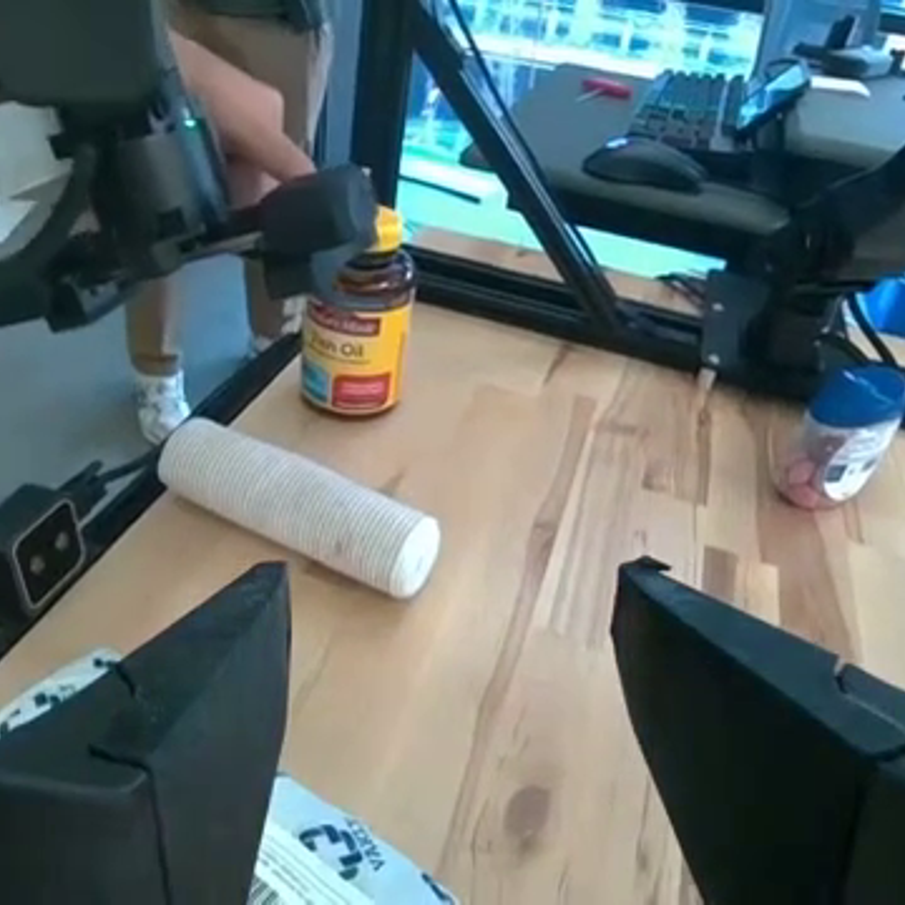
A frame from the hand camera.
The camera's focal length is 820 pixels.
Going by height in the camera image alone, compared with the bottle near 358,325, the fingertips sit lower.
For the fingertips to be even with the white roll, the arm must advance 320 mm.
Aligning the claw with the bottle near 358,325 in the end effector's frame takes 30 mm to the left and 51 mm down.
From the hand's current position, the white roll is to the left.
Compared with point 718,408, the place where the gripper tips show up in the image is lower.
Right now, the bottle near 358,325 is 431 mm from the gripper tips.
